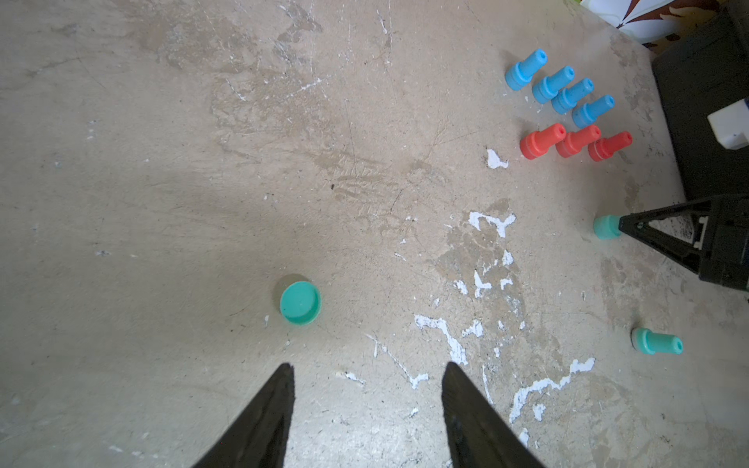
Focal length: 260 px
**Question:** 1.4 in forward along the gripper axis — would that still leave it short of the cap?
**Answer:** yes

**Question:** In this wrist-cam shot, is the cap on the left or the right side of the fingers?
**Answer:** left

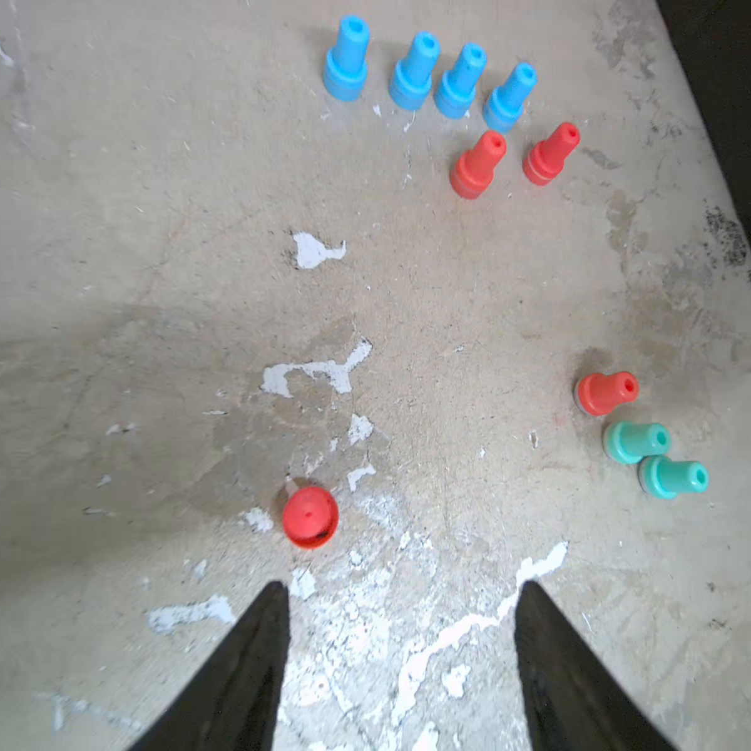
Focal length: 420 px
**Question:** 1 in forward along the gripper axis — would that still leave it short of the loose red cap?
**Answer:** yes

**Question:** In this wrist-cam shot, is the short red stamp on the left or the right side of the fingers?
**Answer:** right

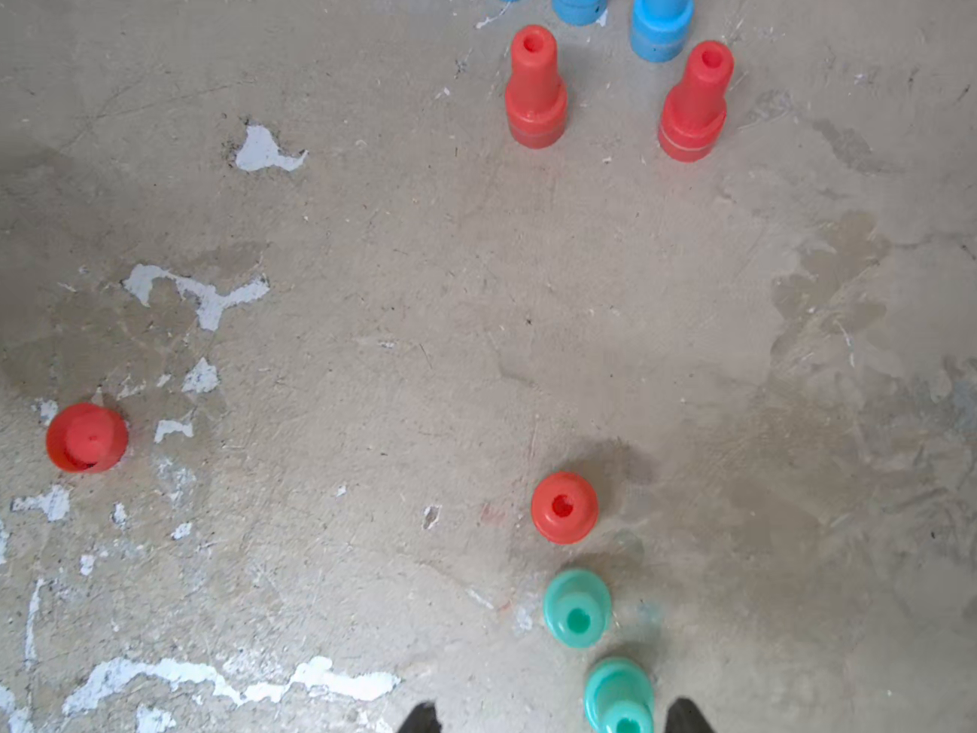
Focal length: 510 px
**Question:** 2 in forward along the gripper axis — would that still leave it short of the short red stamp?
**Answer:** yes

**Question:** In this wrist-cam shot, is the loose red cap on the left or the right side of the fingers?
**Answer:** left

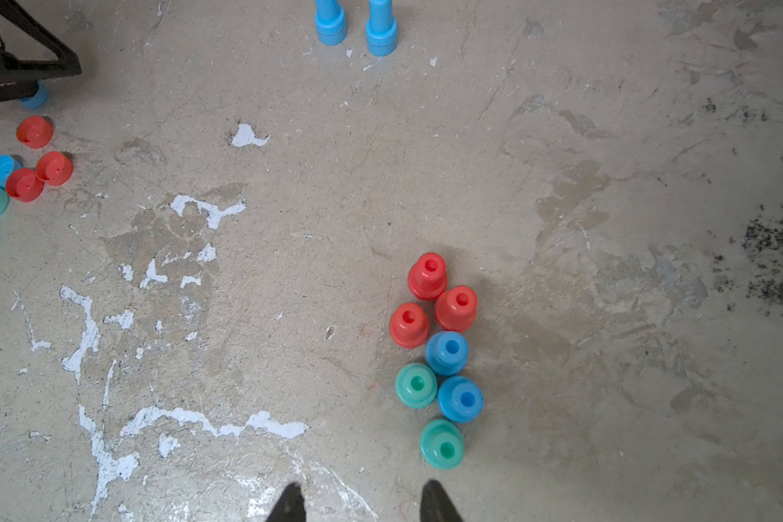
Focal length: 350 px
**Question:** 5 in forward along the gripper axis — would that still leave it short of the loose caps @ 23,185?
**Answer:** yes

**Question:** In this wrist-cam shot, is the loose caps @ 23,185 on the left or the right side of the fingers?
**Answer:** left

